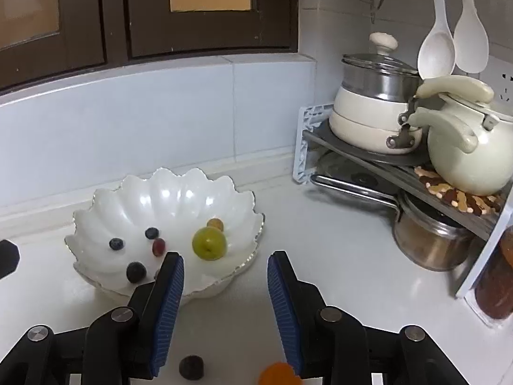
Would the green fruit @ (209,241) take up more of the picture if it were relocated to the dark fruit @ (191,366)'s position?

Yes.

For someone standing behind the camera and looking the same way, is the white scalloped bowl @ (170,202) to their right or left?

Left.

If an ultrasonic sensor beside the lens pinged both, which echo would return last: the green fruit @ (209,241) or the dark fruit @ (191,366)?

The green fruit.

